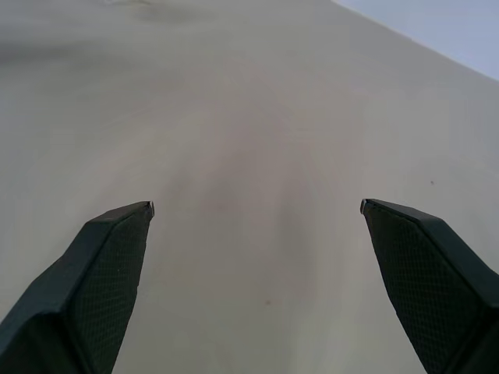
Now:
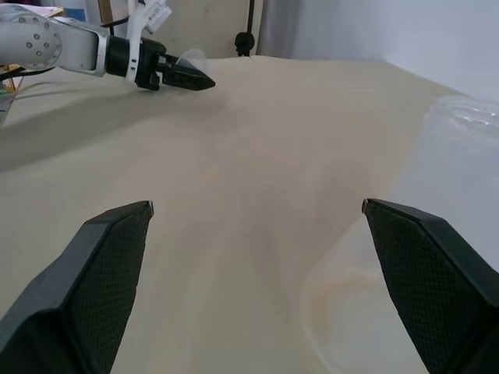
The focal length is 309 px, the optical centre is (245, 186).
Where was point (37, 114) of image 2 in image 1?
out of view
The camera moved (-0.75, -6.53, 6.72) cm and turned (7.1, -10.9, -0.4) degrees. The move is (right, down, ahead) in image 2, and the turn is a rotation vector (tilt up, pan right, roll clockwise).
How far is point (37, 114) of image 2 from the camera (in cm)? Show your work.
In image 1: out of view, so can't triangulate
Estimated depth ≈ 39.0 cm
